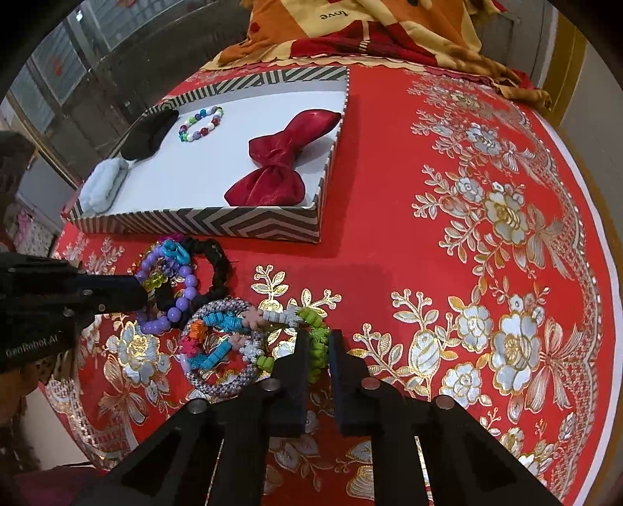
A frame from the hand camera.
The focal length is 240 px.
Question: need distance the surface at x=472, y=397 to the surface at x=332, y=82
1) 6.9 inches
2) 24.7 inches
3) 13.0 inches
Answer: 3)

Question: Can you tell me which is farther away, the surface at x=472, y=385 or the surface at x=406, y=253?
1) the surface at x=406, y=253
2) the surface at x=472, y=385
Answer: 1)

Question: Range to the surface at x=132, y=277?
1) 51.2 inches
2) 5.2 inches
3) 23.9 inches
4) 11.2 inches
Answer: 2)

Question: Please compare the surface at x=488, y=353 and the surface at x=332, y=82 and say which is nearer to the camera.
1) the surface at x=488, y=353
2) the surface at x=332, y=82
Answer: 1)

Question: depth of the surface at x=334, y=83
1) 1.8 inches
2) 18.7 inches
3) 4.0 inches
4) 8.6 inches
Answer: 4)

